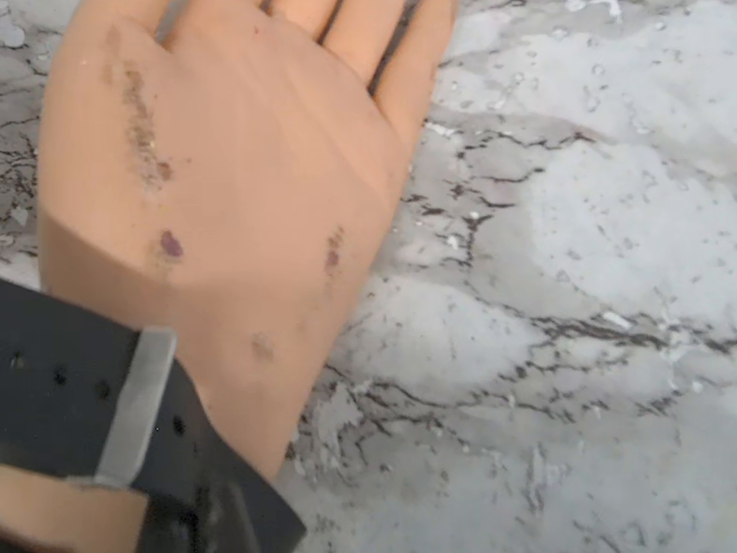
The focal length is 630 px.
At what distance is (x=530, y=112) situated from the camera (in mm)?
192

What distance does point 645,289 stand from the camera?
0.620 ft

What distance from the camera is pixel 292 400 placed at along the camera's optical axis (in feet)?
0.41

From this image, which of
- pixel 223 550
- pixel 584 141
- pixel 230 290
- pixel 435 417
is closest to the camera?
pixel 223 550

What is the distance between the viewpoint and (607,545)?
0.567ft

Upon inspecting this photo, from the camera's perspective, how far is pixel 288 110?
0.14 meters

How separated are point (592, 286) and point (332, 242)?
81mm

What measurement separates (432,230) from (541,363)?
38mm

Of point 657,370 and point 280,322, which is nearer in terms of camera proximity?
point 280,322

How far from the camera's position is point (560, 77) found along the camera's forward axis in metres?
0.20

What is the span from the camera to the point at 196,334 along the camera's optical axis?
11.0cm

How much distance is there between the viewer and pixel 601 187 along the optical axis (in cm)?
19.2

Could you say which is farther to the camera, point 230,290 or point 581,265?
point 581,265

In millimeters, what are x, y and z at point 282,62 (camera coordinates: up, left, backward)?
(46, 19, -140)

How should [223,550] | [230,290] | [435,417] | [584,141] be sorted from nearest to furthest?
[223,550] → [230,290] → [435,417] → [584,141]

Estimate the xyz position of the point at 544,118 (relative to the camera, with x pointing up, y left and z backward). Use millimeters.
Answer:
(42, -46, -193)

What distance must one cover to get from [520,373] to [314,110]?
0.08 metres

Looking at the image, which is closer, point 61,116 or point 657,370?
point 61,116

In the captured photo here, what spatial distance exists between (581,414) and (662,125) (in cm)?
8.0

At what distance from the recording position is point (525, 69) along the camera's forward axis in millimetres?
195

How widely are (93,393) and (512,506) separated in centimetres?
11.5

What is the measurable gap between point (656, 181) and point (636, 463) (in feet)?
0.22

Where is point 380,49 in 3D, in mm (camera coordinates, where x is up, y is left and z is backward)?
(55, -3, -166)
